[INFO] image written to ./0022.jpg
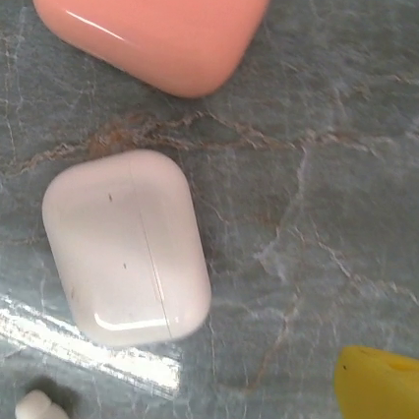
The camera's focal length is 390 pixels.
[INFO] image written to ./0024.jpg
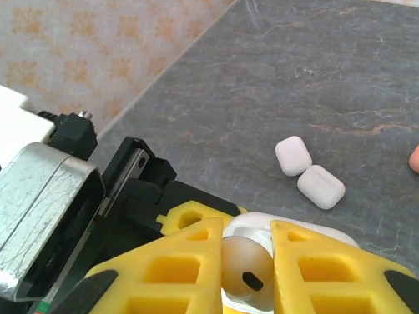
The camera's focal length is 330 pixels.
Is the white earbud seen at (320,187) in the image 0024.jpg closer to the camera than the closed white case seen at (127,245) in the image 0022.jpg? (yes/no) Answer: No.
